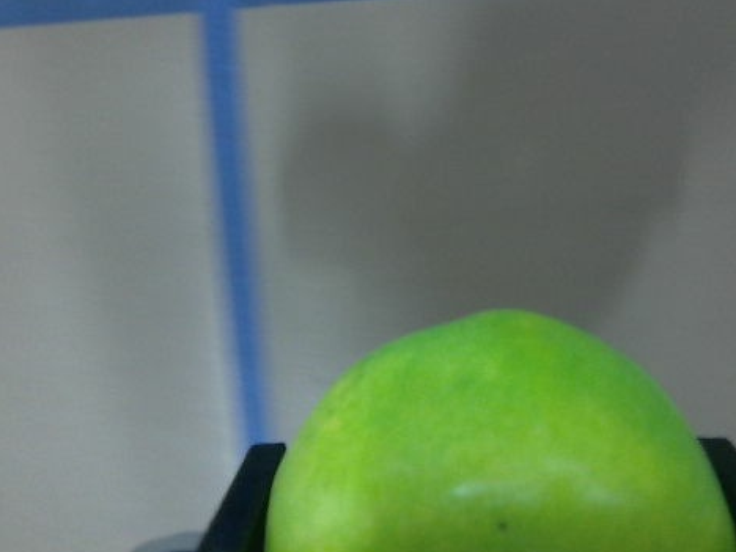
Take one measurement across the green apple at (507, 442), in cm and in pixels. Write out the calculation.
True size ≈ 7.2 cm
Edges: (293, 442), (697, 442)
Apparent size = 697 − 293 = 404 px
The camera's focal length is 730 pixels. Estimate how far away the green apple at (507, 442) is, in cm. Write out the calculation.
Distance from the camera = focal length × true size ÷ apparent size = 730 × 7.2 ÷ 404 = 13.0 cm
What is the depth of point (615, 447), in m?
0.12
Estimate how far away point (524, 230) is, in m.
0.23
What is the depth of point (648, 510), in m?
0.12
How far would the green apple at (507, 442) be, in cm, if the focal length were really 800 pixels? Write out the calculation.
Distance from the camera = focal length × true size ÷ apparent size = 800 × 7.2 ÷ 404 = 14.3 cm
